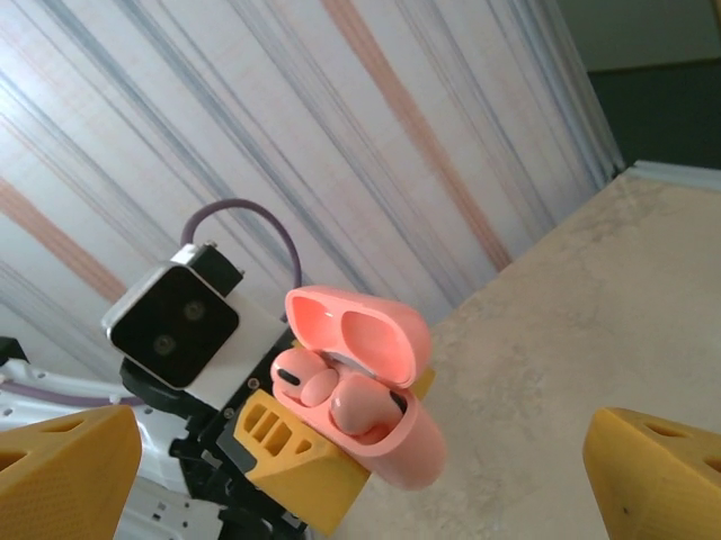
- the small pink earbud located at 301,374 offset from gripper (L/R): 2cm left
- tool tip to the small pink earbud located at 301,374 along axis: 4cm
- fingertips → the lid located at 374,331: 3cm
